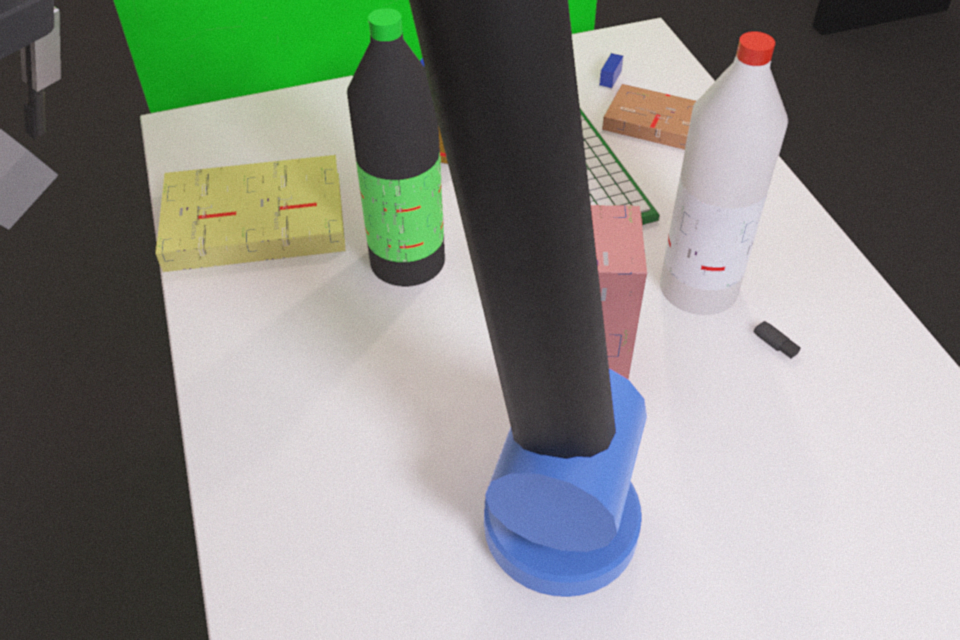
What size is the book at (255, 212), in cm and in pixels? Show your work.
Actual span ~ 21.1 cm
Edges: (159, 223), (341, 203)
Span in the image = sqrt((341 - 159)**2 + (223 - 203)**2) = 183 px
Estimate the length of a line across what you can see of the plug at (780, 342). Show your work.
Actual span ~ 5.0 cm
Edges: (757, 325), (796, 354)
Span in the image = sqrt((796 - 757)**2 + (354 - 325)**2) = 49 px
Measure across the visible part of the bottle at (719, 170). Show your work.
Actual span ~ 8.6 cm
Edges: (683, 160), (769, 185)
Span in the image = sqrt((769 - 683)**2 + (185 - 160)**2) = 90 px
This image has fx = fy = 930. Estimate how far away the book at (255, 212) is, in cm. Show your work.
Distance from the camera = focal length * actual span / span in the image = 930 * 21.1 / 183 = 107.2 cm
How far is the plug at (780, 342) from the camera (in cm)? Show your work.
Distance from the camera = focal length * actual span / span in the image = 930 * 5.0 / 49 = 94.9 cm
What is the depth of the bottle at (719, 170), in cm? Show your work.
Distance from the camera = focal length * actual span / span in the image = 930 * 8.6 / 90 = 88.9 cm
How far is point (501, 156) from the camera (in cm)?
50.8
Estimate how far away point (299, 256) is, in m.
1.09
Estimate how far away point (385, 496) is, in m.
0.88
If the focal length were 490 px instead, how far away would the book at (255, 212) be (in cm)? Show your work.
Distance from the camera = focal length * actual span / span in the image = 490 * 21.1 / 183 = 56.5 cm
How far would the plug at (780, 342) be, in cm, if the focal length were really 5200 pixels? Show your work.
Distance from the camera = focal length * actual span / span in the image = 5200 * 5.0 / 49 = 530.6 cm
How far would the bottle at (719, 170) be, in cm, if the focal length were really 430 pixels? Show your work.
Distance from the camera = focal length * actual span / span in the image = 430 * 8.6 / 90 = 41.1 cm
